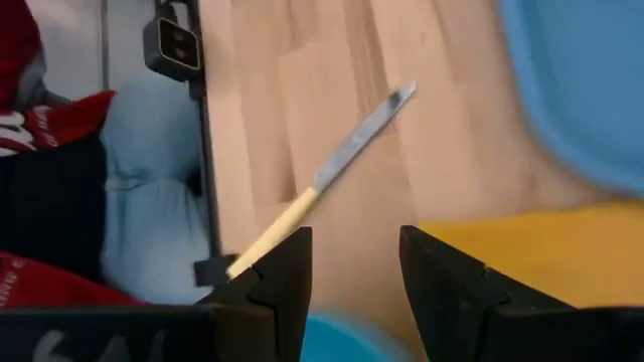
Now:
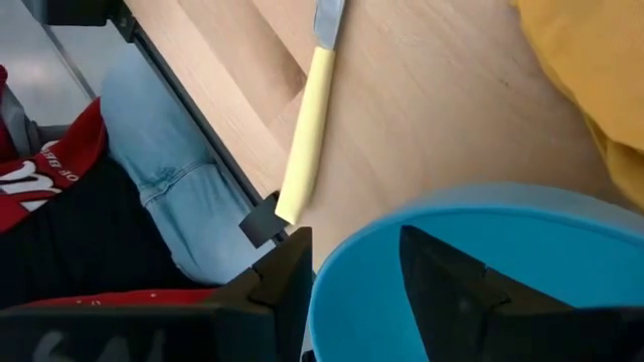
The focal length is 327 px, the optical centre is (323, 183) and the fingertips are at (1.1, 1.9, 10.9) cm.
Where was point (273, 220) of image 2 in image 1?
[221, 274]
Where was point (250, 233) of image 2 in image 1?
[198, 273]
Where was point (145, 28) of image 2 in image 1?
[209, 99]
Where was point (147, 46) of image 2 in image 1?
[202, 108]
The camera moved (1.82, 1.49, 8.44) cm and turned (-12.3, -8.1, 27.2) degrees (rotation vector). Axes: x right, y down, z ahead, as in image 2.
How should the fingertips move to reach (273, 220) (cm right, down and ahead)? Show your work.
Match in image 1: (221, 274)
Lens distortion: small
With the camera's turn undone = (221, 274) rotated by (12.3, 8.1, -27.2) degrees = (305, 226)
Shift in x = 305 - 273 = 32 px
Pixels from centre = 305 - 323 = -18 px
Depth = (focal length * move right - pixels from centre * move ahead) / shift = (327 * 1.82 - (-18) * 8.44) / 32 = (595.14 - (-151.92)) / 32 = 747.06 / 32 = 23.3 cm
Right of the camera = (x - centre x) * depth / focal length = (273 - 323) * 23.3 / 327 = -3.6 cm
Down from the camera = (y - centre y) * depth / focal length = (220 - 183) * 23.3 / 327 = 2.6 cm
Offset = (right, down, depth) - fingertips = (-3.6, 2.6, 23.3) - (1.1, 1.9, 10.9) = (-4.7, 0.7, 12.4) cm
Between the fingers? no
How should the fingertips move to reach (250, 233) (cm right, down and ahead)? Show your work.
Match in image 1: (198, 273)
Lens distortion: small
With the camera's turn undone = (198, 273) rotated by (12.3, 8.1, -27.2) degrees = (286, 234)
Shift in x = 286 - 250 = 36 px
Pixels from centre = 286 - 323 = -37 px
Depth = (focal length * move right - pixels from centre * move ahead) / shift = (327 * 1.82 - (-37) * 8.44) / 36 = (595.14 - (-312.28)) / 36 = 907.42 / 36 = 25.2 cm
Right of the camera = (x - centre x) * depth / focal length = (250 - 323) * 25.2 / 327 = -5.6 cm
Down from the camera = (y - centre y) * depth / focal length = (233 - 183) * 25.2 / 327 = 3.9 cm
Offset = (right, down, depth) - fingertips = (-5.6, 3.9, 25.2) - (1.1, 1.9, 10.9) = (-6.7, 2.0, 14.3) cm
Between the fingers? no
